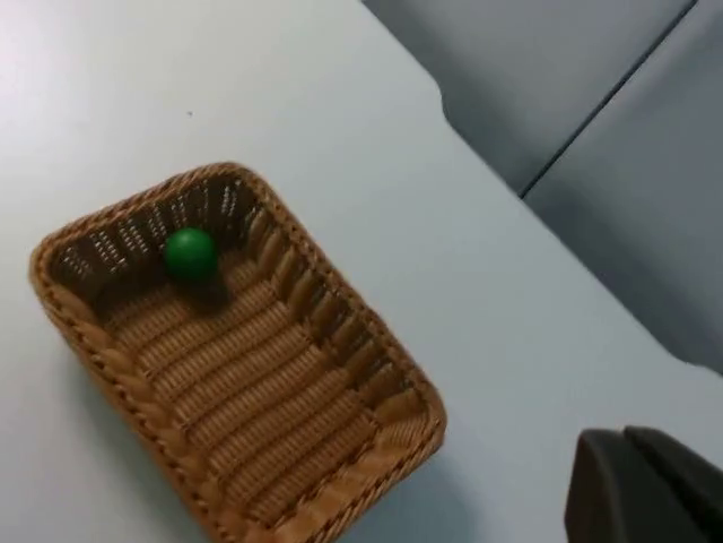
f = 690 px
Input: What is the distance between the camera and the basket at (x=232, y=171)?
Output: ~0.564 metres
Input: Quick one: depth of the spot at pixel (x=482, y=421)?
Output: ~0.605 metres
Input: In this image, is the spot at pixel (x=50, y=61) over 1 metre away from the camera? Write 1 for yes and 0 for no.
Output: 0
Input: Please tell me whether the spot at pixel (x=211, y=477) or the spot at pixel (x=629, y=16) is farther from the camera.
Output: the spot at pixel (x=629, y=16)
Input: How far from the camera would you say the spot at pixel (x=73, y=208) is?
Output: ~0.579 metres
